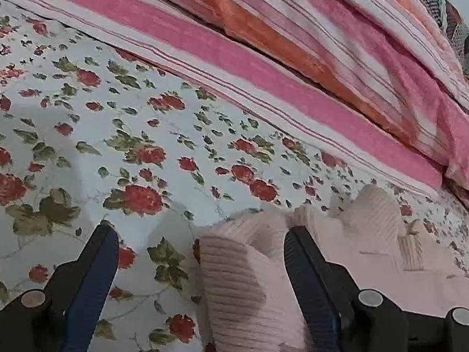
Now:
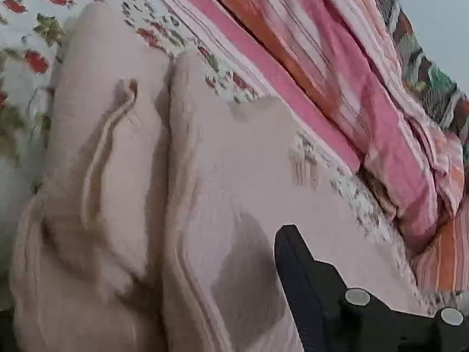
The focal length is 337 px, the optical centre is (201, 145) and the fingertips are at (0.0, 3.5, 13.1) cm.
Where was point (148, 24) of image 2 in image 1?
[235, 150]
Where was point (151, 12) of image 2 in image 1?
[229, 127]
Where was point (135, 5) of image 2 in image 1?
[214, 130]
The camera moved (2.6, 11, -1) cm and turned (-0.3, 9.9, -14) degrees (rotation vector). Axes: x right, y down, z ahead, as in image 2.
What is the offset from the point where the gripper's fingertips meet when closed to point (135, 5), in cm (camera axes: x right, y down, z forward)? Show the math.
In image 1: (214, 130)
Lens distortion: too large to triangulate
Depth: about 28.4 cm
Right of the camera: about -5.9 cm
Down from the camera: about -12.7 cm
From the fingertips = (right, down, depth) - fingertips = (-5.9, -12.7, 28.4) - (0.0, 3.5, 13.1) = (-5.9, -16.2, 15.3) cm
Between the fingers? no
